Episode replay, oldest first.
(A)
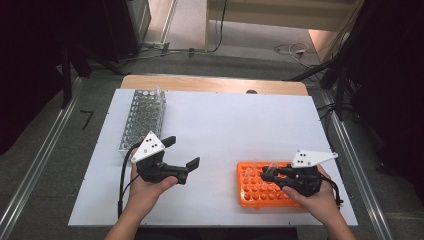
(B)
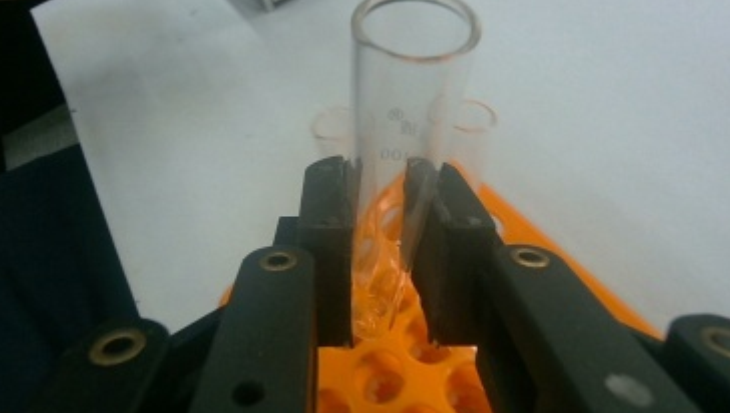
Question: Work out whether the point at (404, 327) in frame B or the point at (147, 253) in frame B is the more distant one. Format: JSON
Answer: {"answer": "point at (147, 253) in frame B"}

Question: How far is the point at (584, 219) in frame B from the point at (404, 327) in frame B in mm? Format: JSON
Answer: {"answer_mm": 126}

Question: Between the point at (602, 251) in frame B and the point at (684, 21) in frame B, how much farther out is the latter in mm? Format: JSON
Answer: {"answer_mm": 85}

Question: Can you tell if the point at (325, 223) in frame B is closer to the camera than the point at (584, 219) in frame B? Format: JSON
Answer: {"answer": true}

